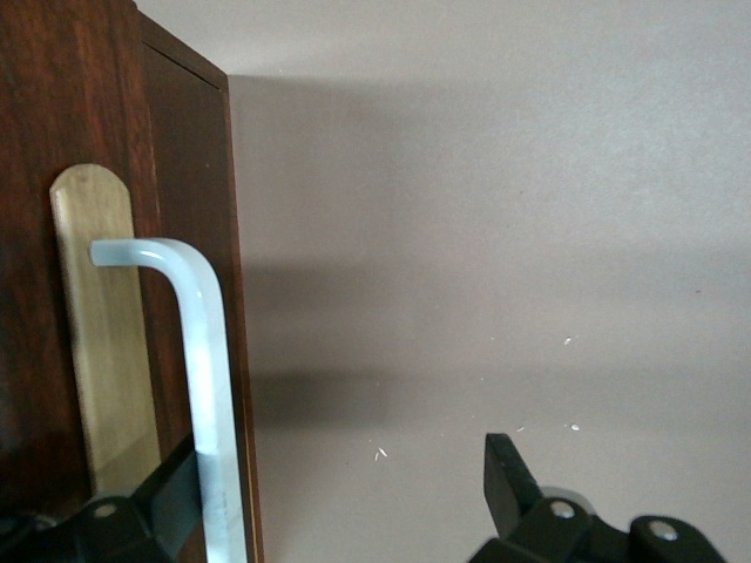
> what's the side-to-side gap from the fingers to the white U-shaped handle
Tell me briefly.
4.4 centimetres left or so.
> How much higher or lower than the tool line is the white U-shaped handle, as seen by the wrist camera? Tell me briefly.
Around 7.3 centimetres up, I think.
